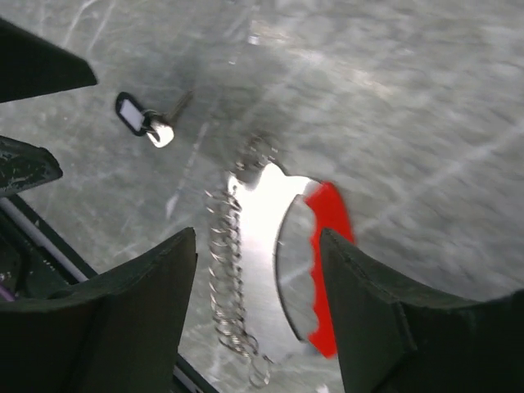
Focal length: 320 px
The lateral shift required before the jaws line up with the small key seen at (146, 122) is 9.2 centimeters left.
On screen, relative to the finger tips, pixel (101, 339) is lower.
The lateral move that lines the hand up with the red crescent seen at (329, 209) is 4.3 centimeters right.
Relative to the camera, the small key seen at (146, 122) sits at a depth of 25.3 centimeters.
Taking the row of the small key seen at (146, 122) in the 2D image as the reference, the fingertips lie below it.
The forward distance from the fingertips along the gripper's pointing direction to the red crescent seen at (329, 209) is 4.0 centimeters.
